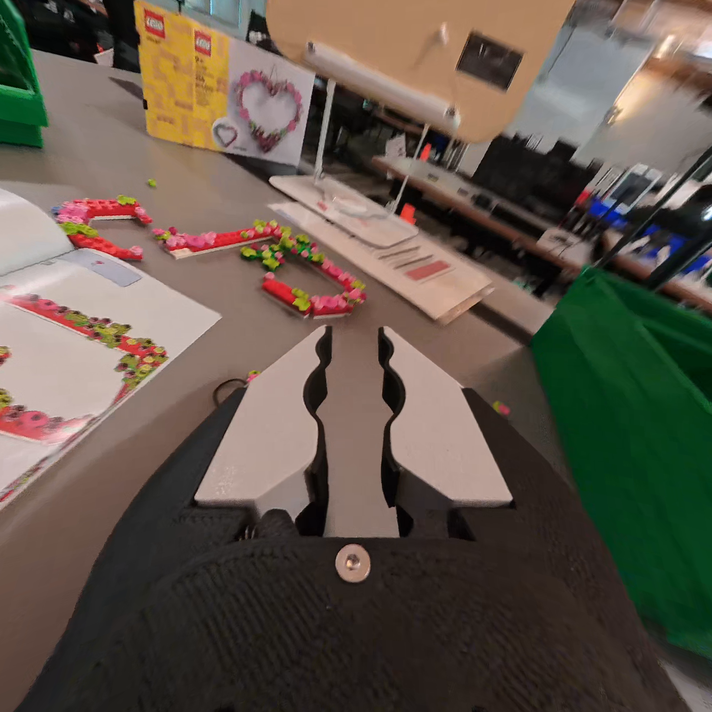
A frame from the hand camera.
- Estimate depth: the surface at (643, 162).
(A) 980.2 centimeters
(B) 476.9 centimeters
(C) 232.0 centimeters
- B
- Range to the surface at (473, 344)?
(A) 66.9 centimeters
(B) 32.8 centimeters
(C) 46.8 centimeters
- B
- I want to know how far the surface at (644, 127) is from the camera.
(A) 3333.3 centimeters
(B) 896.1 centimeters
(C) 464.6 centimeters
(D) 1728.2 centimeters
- C
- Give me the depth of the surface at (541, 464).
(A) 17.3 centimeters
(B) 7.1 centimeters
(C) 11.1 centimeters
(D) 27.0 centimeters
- B
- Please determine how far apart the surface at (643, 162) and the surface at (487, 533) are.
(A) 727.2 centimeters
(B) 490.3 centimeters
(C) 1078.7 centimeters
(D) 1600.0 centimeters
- A
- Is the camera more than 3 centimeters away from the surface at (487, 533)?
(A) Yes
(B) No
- A
